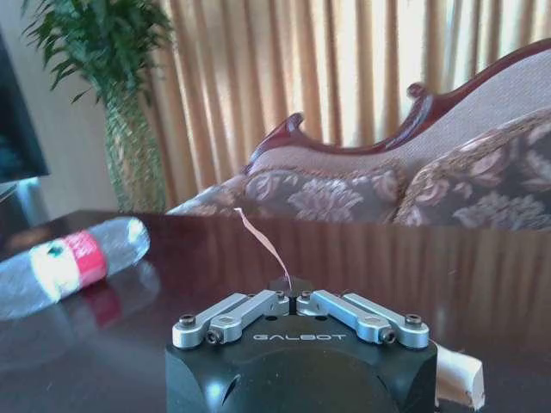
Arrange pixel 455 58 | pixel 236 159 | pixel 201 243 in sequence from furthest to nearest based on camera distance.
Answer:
1. pixel 236 159
2. pixel 455 58
3. pixel 201 243

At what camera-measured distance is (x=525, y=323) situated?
0.260m

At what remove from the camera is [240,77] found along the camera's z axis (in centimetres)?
231.1

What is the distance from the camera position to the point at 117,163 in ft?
6.488

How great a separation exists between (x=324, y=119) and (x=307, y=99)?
16.6cm

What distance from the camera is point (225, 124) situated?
247.4 centimetres

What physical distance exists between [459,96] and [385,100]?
625 mm

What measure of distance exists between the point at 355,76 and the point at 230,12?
92.7 cm

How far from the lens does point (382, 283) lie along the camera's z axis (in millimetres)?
332

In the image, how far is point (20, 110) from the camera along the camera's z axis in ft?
6.485

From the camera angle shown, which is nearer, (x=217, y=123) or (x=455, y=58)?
(x=455, y=58)

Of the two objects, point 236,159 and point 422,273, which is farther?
point 236,159

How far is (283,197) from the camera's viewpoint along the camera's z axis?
1506 millimetres

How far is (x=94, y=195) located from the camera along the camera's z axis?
2.707 m

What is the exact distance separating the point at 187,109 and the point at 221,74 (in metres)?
0.394

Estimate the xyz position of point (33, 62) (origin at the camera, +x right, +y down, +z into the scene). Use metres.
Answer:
(-1.604, -0.985, 2.244)

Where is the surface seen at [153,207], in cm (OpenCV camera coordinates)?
(-73.8, -0.5, 210.3)

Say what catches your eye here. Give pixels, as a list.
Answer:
- crumpled white tissue [456, 377]
